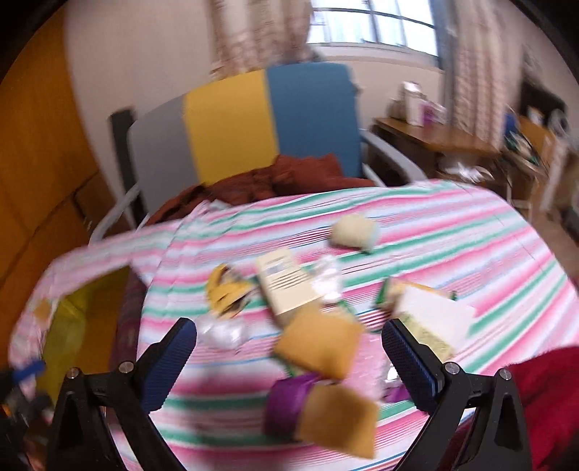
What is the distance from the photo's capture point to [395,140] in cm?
104.6

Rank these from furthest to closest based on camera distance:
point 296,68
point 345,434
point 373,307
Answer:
point 296,68, point 373,307, point 345,434

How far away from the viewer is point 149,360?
64mm

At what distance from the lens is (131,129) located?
2.992 ft

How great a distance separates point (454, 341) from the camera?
197mm

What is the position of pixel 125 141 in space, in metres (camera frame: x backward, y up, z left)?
(-0.985, 0.698, 1.018)

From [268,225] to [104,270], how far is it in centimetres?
47.6

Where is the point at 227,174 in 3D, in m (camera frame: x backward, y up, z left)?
(-1.027, 0.387, 0.305)

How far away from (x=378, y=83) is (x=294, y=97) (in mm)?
610

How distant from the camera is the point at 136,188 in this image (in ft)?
3.448

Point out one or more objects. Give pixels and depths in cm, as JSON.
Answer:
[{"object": "tan sponge", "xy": [320, 342], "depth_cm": 20.3}]

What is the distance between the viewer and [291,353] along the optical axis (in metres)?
0.204

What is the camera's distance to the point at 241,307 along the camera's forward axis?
1.015ft

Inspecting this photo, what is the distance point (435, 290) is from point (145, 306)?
1.519ft

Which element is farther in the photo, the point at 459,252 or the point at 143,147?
the point at 143,147

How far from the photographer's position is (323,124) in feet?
2.949

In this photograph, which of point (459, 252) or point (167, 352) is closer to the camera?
point (167, 352)

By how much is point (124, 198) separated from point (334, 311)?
124.5 cm
